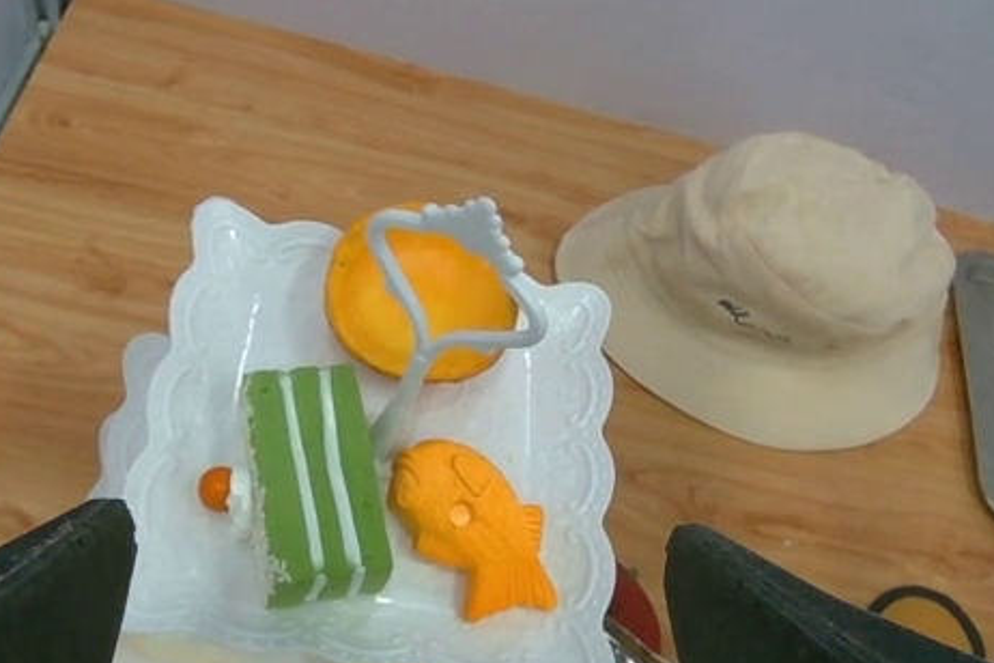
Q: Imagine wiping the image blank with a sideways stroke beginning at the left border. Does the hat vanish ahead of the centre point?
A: no
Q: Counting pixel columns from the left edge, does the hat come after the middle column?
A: yes
